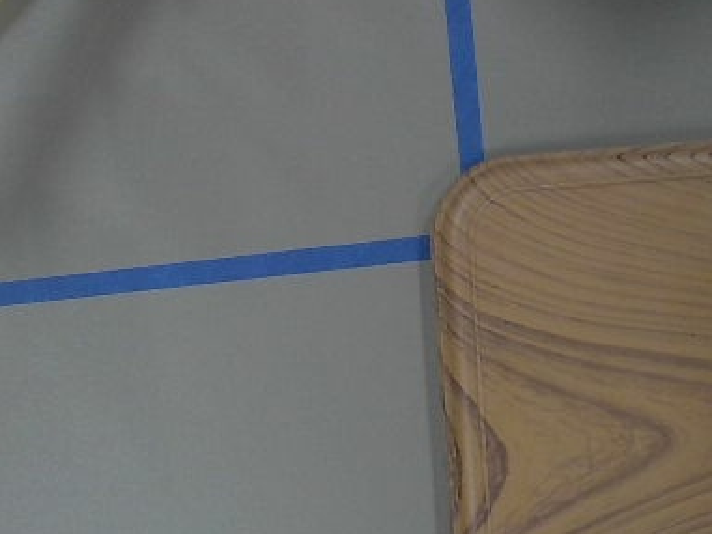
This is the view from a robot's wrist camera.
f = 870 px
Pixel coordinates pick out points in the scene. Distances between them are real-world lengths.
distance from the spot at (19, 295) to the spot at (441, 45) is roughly 8.0 inches
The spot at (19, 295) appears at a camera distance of 14.1 inches.
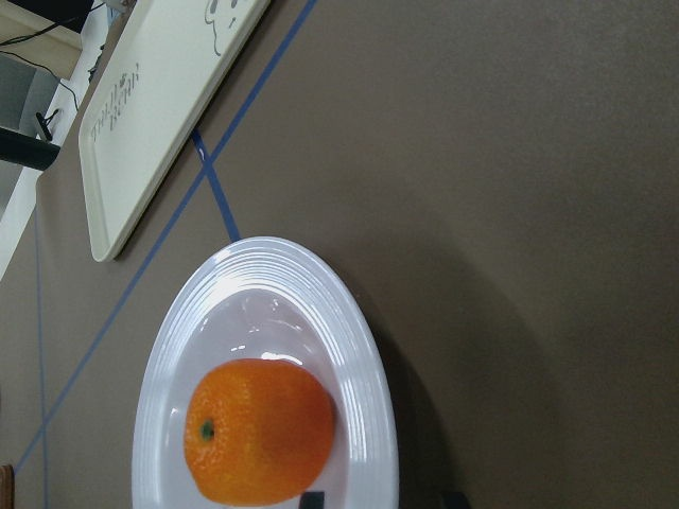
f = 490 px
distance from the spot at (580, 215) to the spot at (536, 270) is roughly 1.0 inches
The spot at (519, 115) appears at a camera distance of 8.3 inches.
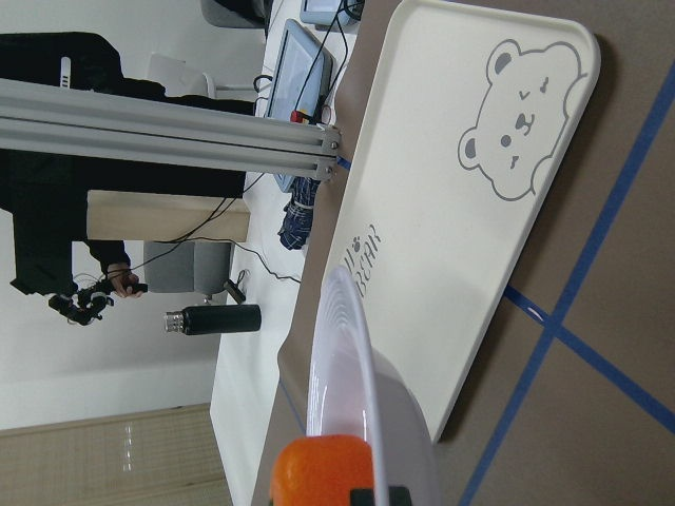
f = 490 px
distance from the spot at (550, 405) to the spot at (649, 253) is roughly 5.0 inches
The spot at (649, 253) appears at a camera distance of 11.2 inches.
